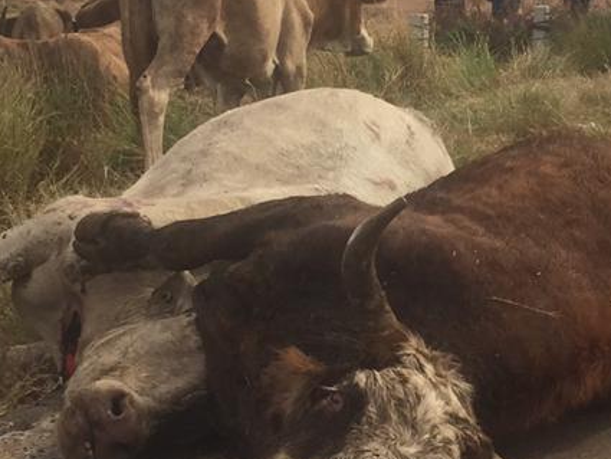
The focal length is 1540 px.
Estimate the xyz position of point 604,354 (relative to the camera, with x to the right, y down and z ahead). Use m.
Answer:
(0.83, 0.35, 4.26)

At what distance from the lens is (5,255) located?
202 inches

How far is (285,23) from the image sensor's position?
10.5 metres

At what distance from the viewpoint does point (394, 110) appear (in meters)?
6.60

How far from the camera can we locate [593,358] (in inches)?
166

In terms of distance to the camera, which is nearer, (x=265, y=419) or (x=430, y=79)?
(x=265, y=419)

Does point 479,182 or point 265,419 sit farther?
point 479,182

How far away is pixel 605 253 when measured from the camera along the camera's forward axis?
14.3 feet

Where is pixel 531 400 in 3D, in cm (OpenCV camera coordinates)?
(60, 45, 406)

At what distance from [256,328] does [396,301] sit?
0.37m

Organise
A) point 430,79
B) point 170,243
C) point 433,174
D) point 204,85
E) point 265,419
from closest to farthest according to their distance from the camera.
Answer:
point 265,419 < point 170,243 < point 433,174 < point 204,85 < point 430,79

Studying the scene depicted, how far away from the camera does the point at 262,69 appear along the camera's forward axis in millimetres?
9877

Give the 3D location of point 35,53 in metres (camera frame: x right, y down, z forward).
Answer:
(-1.81, -1.19, 10.71)

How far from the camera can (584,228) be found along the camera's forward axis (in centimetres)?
446

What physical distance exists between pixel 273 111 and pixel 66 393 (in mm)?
2082

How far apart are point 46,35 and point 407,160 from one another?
7467mm

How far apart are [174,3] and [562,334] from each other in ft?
18.1

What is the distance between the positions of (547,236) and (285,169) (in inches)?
58.5

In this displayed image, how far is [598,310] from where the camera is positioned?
4.21m

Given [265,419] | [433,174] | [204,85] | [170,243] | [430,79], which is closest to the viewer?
[265,419]

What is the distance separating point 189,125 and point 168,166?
158 inches

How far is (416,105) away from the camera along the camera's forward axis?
11.8m

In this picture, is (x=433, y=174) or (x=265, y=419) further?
(x=433, y=174)
